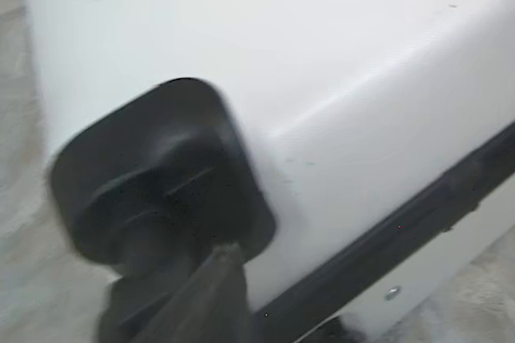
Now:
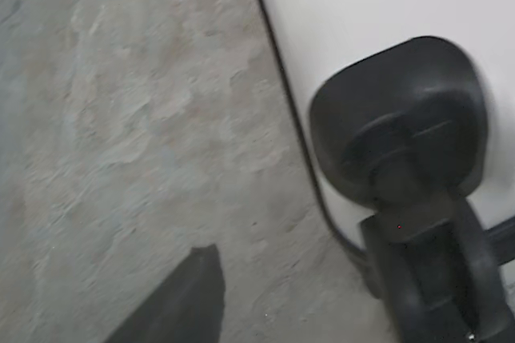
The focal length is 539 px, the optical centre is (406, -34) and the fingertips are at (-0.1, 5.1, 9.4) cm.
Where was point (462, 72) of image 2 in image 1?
[212, 111]
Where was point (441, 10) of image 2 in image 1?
[199, 48]
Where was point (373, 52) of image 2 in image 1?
[111, 110]
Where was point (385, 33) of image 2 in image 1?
[132, 85]
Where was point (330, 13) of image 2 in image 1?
[76, 77]
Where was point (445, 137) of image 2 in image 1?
[215, 186]
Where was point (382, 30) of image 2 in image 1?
[130, 84]
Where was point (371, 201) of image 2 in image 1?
[126, 281]
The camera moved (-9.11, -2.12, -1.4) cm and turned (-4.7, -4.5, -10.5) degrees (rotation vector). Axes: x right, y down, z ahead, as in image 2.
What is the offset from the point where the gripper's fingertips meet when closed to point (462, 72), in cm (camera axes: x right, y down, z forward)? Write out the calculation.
Match in image 1: (212, 111)
Lens distortion: small
Corrected for the turn = (212, 111) rotated by (4.7, 4.5, 10.5) degrees = (243, 29)
Parallax in x = 243 - 462 = -219 px
Pixels from centre = 243 - 406 = -163 px
Depth = (focal length × move right - pixels from centre × move ahead) / parallax = (539 × (-9.11) - (-163) × (-1.4)) / (-219) = (-4910.29 - 228.2) / (-219) = -5138.49 / (-219) = 23.5 cm
Right of the camera ≈ 2.5 cm
Down from the camera ≈ 4.3 cm
Offset = (right, down, depth) - fingertips = (2.5, 4.3, 23.5) - (-0.1, 5.1, 9.4) = (2.6, -0.8, 14.1) cm
Would the fingertips close on that exact spot? no
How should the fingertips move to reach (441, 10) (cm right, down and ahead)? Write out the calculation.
Match in image 1: (199, 48)
Lens distortion: small
Corrected for the turn = (199, 48) rotated by (4.7, 4.5, 10.5) degrees = (240, -32)
Parallax in x = 240 - 441 = -201 px
Pixels from centre = 240 - 406 = -166 px
Depth = (focal length × move right - pixels from centre × move ahead) / parallax = (539 × (-9.11) - (-166) × (-1.4)) / (-201) = (-4910.29 - 232.4) / (-201) = -5142.69 / (-201) = 25.6 cm
Right of the camera = (x - centre x) × depth / focal length = (441 - 406) × 25.6 / 539 = 1.7 cm
Down from the camera = (y - centre y) × depth / focal length = (10 - (-34)) × 25.6 / 539 = 2.1 cm
Offset = (right, down, depth) - fingertips = (1.7, 2.1, 25.6) - (-0.1, 5.1, 9.4) = (1.8, -3.0, 16.2) cm
Would the fingertips close on that exact spot? no
